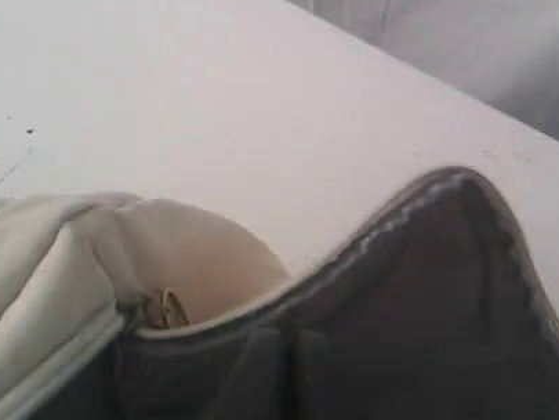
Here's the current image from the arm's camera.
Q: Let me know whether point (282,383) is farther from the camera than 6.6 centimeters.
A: Yes.
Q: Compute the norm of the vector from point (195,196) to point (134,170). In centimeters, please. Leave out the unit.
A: 4.8
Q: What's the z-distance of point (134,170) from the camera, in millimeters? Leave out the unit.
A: 463
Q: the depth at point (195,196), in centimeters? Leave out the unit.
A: 45.0
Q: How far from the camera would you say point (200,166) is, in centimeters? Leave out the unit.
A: 46.4
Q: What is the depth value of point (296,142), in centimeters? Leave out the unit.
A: 47.4
